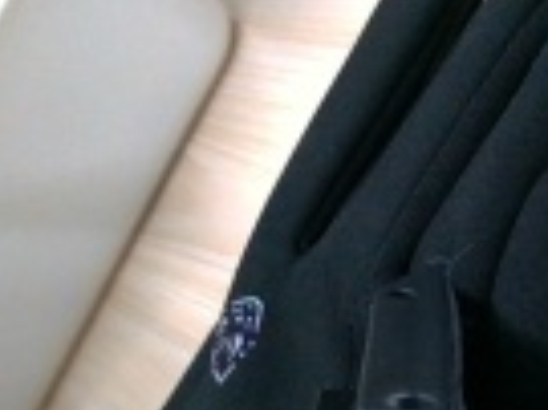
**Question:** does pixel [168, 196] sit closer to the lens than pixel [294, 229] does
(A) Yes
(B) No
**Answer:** B

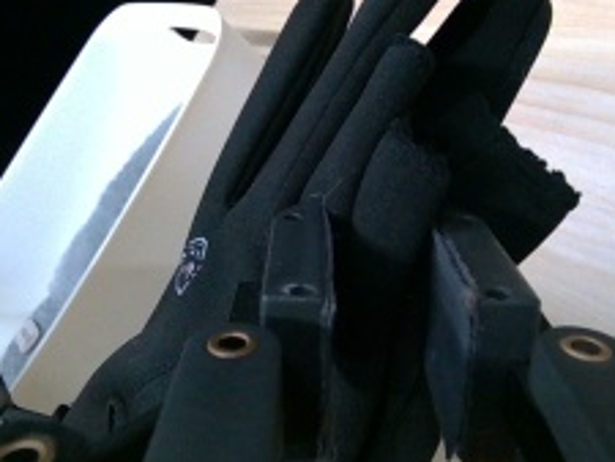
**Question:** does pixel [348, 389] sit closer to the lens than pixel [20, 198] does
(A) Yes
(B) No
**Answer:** A

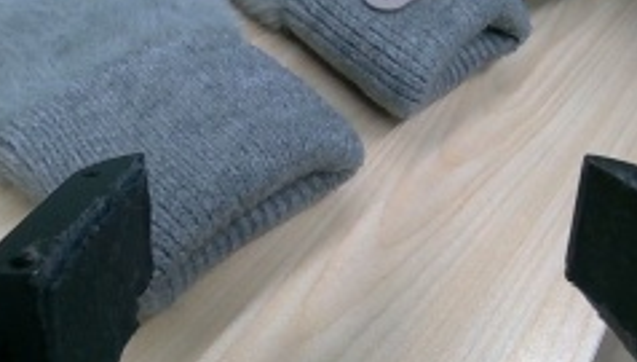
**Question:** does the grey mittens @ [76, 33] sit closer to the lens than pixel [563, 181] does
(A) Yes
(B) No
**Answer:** A

